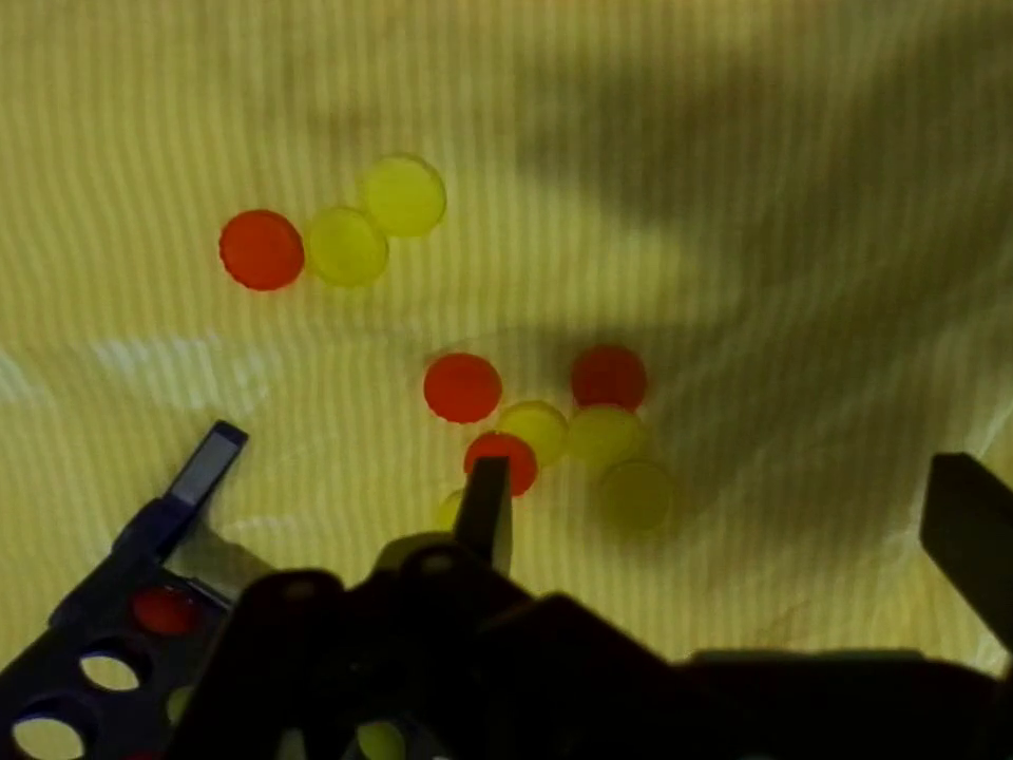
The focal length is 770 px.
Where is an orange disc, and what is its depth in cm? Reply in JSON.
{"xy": [263, 250], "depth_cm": 30.9}
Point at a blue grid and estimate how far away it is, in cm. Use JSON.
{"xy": [4, 687], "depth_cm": 24.7}
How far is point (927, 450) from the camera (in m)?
0.297
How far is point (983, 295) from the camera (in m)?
0.286
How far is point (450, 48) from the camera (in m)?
0.286
